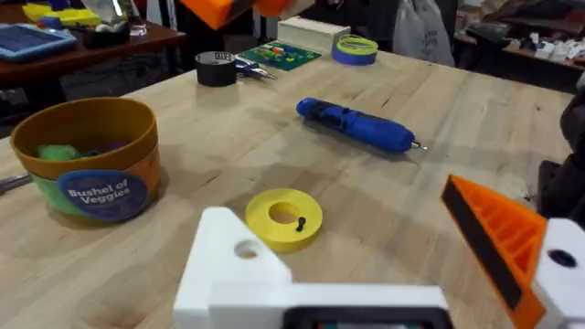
Say whether point (68, 281) is located less than 76 cm from the camera that shot this. Answer in JSON. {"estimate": true}
Estimate depth: point (93, 92). Measure in cm. Round it. Answer in JSON. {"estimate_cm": 303}
From where the camera sits, does point (255, 102) lie nearer than point (35, 137)? Answer in JSON. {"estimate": false}
